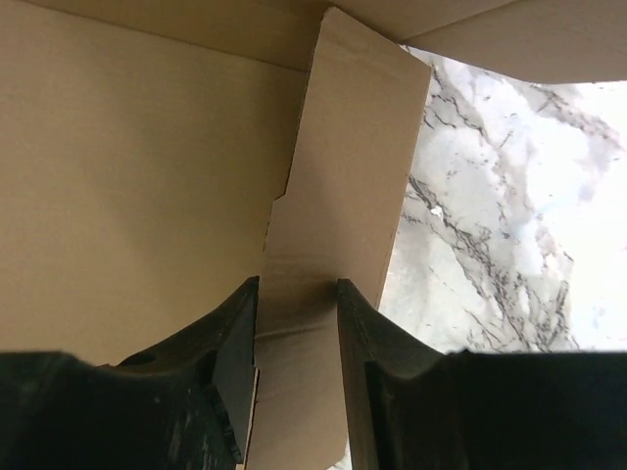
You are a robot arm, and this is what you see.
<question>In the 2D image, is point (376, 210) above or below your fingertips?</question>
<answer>Above.</answer>
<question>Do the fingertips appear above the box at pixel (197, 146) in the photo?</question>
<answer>Nope.</answer>
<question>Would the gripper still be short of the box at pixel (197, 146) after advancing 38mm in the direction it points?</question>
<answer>Yep.</answer>
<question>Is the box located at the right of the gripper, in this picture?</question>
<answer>Nope.</answer>
